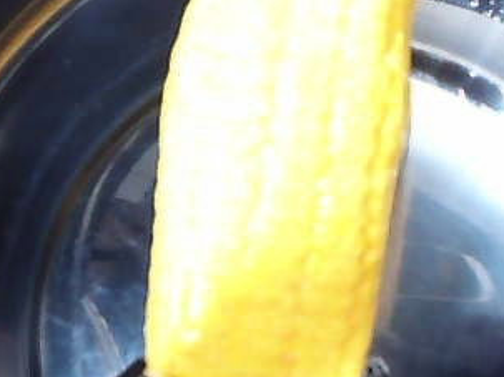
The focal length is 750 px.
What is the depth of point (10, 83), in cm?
16.1
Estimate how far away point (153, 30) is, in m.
0.17
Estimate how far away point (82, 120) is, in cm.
17.4
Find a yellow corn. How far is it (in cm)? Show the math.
Location: (283, 123)
Opposite edges: (156, 219), (385, 240)
Apparent span = √((385 - 156)² + (240 - 219)²) = 230 px
True span ≈ 3.6 cm
Distance = focal length × true span / apparent span = 750 × 3.6 / 230 = 11.7 cm
